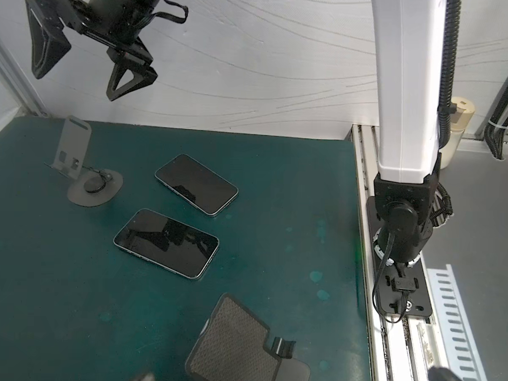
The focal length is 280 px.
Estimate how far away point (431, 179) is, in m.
0.299
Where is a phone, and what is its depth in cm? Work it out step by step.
Location: (155, 237)
Edges: (157, 264), (175, 220)
Size in pixels = √((175 − 157)² + (264 − 220)²) = 48 px
Real size ≈ 7.0 cm
Distance from the camera = focal length × real size ÷ size in pixels = 280 × 7.0 ÷ 48 = 40.8 cm
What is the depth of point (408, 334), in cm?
36.4
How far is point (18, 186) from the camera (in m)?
0.478
